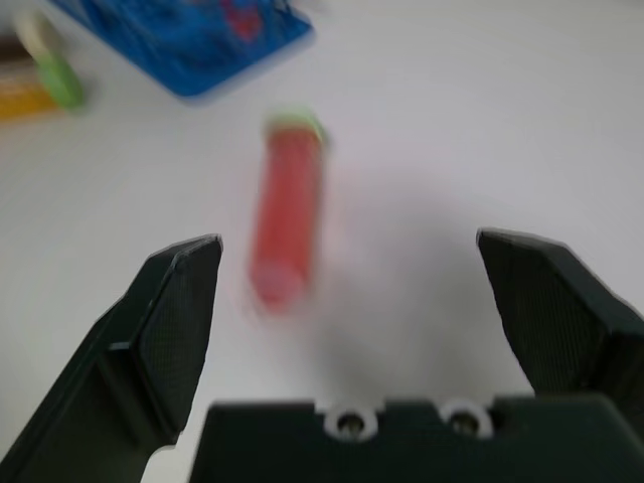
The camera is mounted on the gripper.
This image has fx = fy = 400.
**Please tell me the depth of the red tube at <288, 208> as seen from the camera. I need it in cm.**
19.3 centimeters

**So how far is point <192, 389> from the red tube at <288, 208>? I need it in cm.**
12.4 centimeters

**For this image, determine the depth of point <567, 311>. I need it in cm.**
6.9 centimeters

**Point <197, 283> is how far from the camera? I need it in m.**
0.084 meters

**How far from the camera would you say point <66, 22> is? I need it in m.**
0.324 meters

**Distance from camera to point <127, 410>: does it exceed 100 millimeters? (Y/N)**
N

